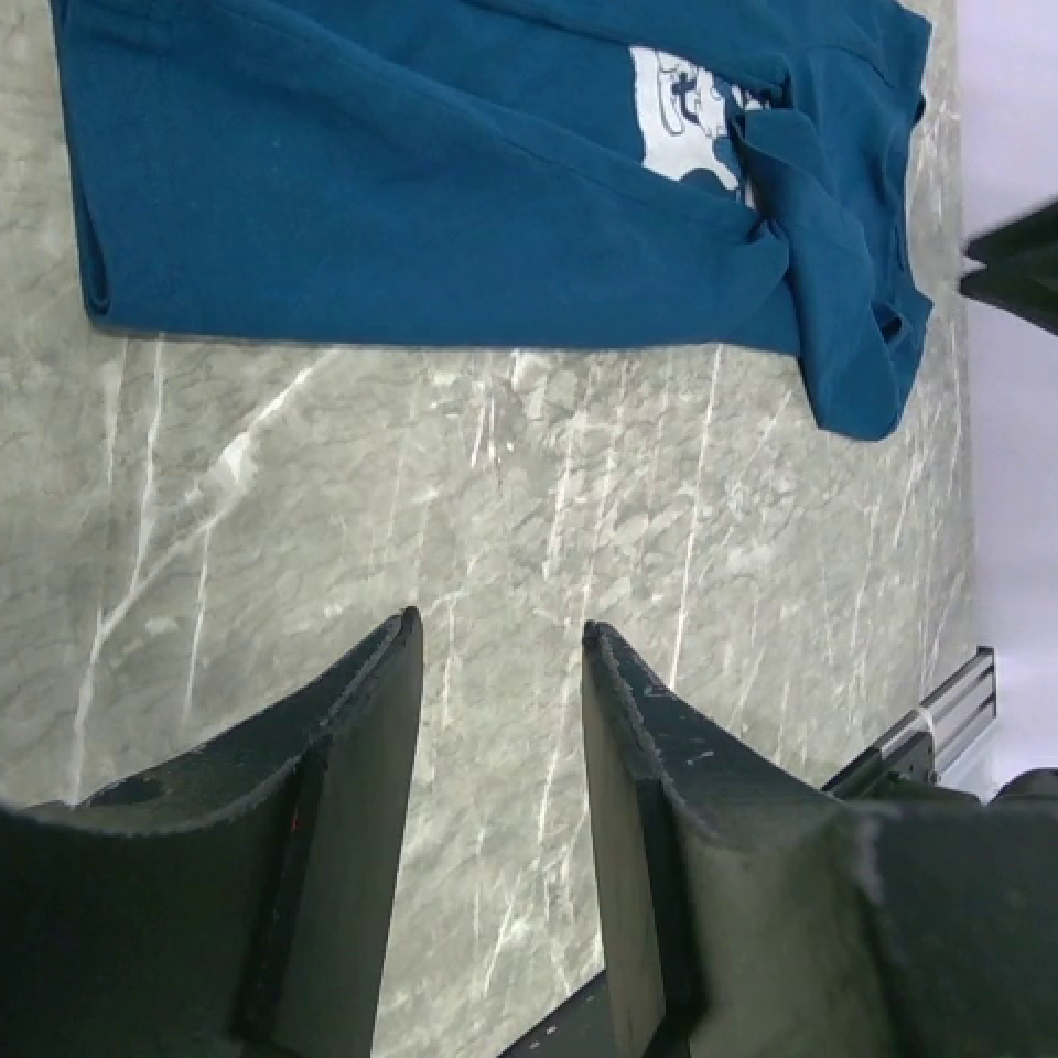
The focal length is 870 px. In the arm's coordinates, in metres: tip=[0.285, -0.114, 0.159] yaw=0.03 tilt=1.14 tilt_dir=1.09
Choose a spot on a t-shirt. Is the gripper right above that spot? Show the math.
T-shirt: pixel (408, 199)
Where the gripper would land: (149, 602)
Error right in the image ≈ 0.082 m
Error up in the image ≈ 0.143 m
Image right, in the arm's axes = (cos(yaw), sin(yaw)) = (cos(0.03), sin(0.03)) = (1.000, 0.030)
Image up, in the arm's axes = (-sin(yaw), cos(yaw)) = (-0.030, 1.000)
Move = error right × image right + error up × image up = 0.082 × (1.000, 0.030) + 0.143 × (-0.030, 1.000) = (0.078, 0.145) m
Target = tip + move = (0.285, -0.114) + (0.078, 0.145) = (0.363, 0.031) m
Distance to move = √(0.078² + 0.145²) = 0.165 m
Lined up (within 0.02 m)? 0.165 ≥ 0.02, so no
